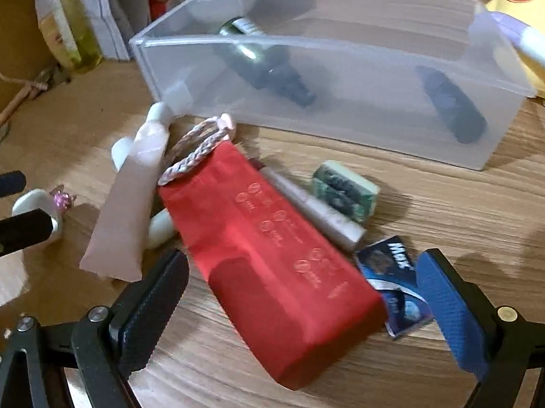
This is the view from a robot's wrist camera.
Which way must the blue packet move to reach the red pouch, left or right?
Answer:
left
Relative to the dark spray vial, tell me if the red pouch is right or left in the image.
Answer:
left
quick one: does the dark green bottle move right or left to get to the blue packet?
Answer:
right
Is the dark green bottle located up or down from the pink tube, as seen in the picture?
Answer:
up
